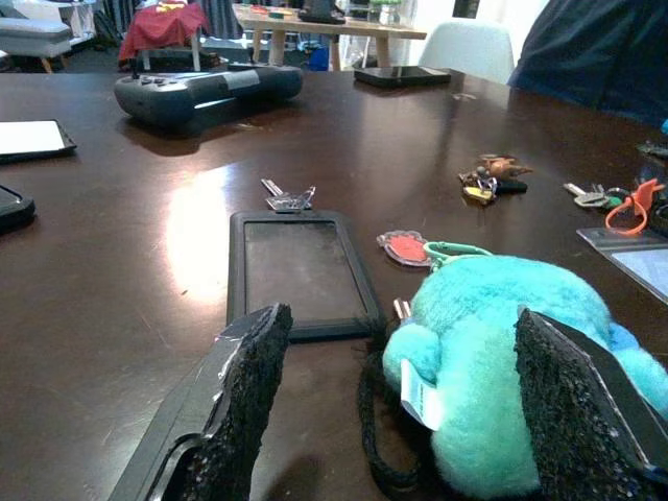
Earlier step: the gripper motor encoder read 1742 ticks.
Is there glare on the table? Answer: Yes, a bright patch of light reflects off the dark tabletop on the left side.
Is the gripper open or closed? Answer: It is open.
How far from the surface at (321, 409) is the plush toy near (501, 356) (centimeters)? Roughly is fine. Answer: roughly 6 cm
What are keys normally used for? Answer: They are used to lock and unlock things such as doors.
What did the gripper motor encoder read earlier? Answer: 1742 ticks
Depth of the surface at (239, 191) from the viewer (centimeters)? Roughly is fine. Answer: About 28 cm from the camera.
